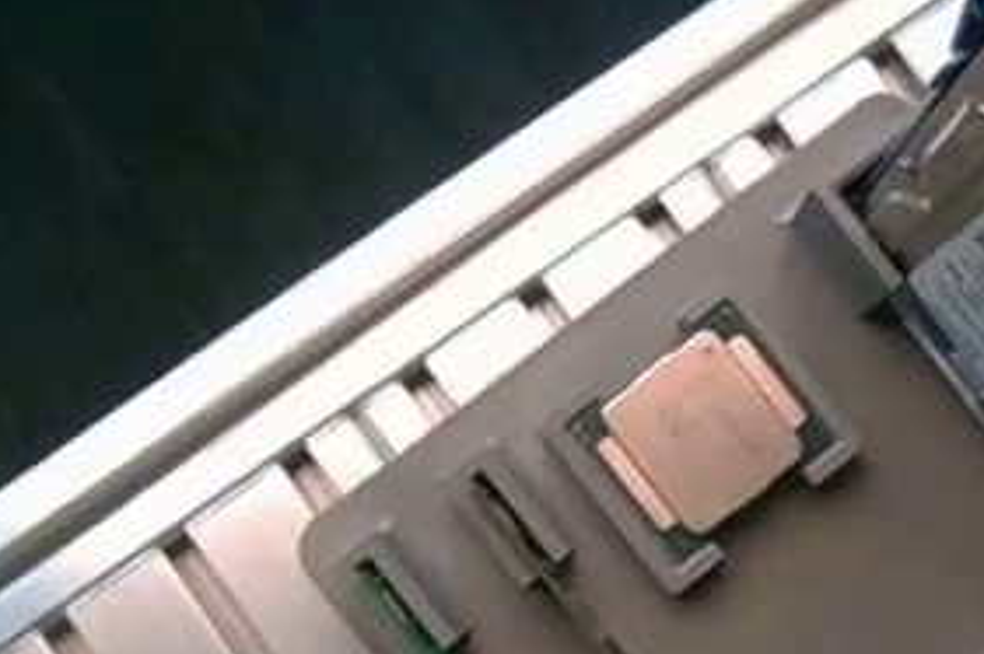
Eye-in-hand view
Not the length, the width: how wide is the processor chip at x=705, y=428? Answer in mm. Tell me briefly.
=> I'd estimate 49 millimetres.
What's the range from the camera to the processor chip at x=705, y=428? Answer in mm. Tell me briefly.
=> Roughly 361 millimetres from the viewpoint.
